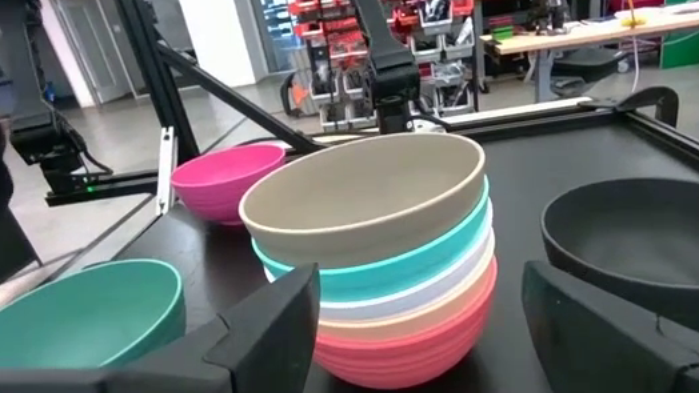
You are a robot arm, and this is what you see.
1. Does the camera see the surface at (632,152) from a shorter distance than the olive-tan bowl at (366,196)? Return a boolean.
false
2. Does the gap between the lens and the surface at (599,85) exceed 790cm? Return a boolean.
false
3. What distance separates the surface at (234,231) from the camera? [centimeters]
The surface at (234,231) sits about 56.3cm away.
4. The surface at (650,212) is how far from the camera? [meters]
I'd say 0.333m.
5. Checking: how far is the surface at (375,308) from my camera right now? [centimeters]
The camera is 22.1cm from the surface at (375,308).
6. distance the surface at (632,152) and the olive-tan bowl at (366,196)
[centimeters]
About 42.0cm apart.
